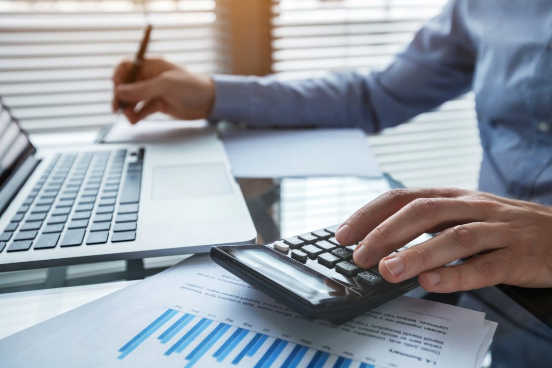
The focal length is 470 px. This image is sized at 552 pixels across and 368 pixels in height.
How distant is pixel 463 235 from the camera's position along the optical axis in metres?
0.38

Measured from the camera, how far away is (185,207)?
0.51 meters

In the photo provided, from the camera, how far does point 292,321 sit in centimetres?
34

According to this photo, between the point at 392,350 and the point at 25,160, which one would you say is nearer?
the point at 392,350

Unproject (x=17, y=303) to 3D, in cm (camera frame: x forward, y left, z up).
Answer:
(38, 21, -10)

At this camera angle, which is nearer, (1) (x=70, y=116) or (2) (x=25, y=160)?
(2) (x=25, y=160)

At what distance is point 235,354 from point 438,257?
0.17 meters

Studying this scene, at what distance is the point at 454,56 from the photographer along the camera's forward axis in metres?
0.88

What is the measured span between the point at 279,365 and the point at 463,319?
5.8 inches

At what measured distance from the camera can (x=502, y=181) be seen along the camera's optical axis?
2.48ft

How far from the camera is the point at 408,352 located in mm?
308

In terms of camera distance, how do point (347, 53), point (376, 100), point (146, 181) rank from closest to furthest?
point (146, 181) → point (376, 100) → point (347, 53)

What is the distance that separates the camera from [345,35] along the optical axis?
135 centimetres

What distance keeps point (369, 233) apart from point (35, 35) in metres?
1.03

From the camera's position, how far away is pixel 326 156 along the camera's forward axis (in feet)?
2.35

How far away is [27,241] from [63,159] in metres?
0.30

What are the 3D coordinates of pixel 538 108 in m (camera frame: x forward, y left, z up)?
(0.66, -0.37, 0.11)

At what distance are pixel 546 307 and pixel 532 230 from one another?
7cm

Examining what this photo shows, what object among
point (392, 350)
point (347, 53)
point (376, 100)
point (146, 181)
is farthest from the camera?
point (347, 53)

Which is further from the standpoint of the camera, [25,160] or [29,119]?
[29,119]

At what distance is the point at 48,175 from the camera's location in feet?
2.05

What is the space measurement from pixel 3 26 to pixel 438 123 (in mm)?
1279

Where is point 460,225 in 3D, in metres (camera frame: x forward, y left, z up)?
(0.40, -0.16, -0.04)
